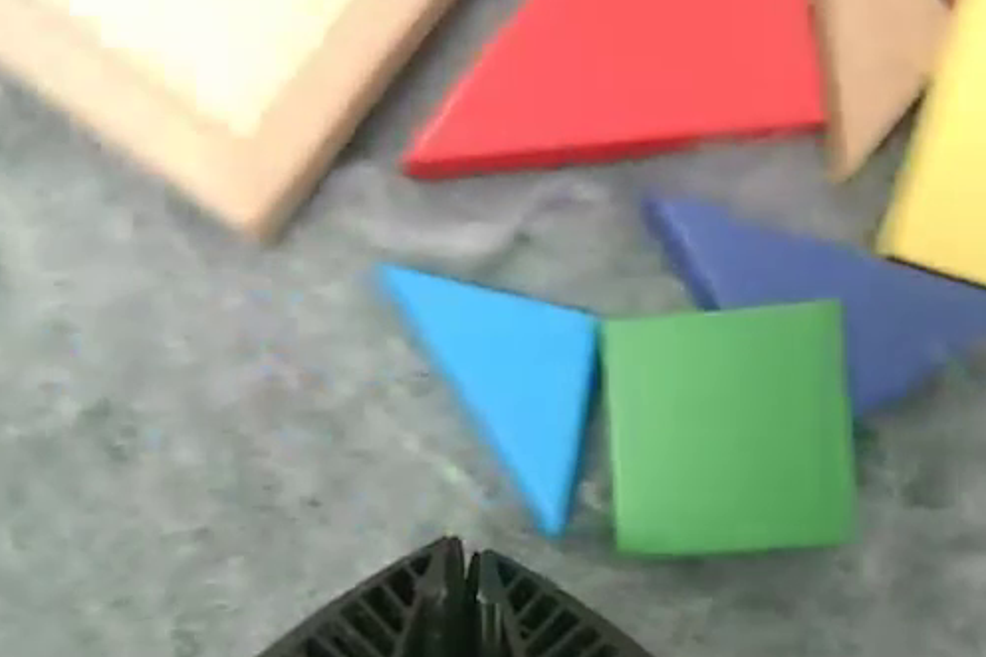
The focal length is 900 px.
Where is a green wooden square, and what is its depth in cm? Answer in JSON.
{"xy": [731, 423], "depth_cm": 13.2}
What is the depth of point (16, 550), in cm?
13.0
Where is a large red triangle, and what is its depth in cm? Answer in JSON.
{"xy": [643, 62], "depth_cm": 14.0}
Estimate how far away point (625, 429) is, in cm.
13.2
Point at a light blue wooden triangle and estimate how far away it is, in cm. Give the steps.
Position in the image: (504, 370)
Edges: (463, 404), (595, 316)
Span in pixels = sqrt((595 - 463)^2 + (404 - 316)^2) = 159 px
Real span: about 2.4 cm
Distance = focal length * real span / span in pixels = 900 * 2.4 / 159 = 13.6 cm
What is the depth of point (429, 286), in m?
0.134
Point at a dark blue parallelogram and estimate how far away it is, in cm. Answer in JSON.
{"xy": [812, 290], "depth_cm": 14.3}
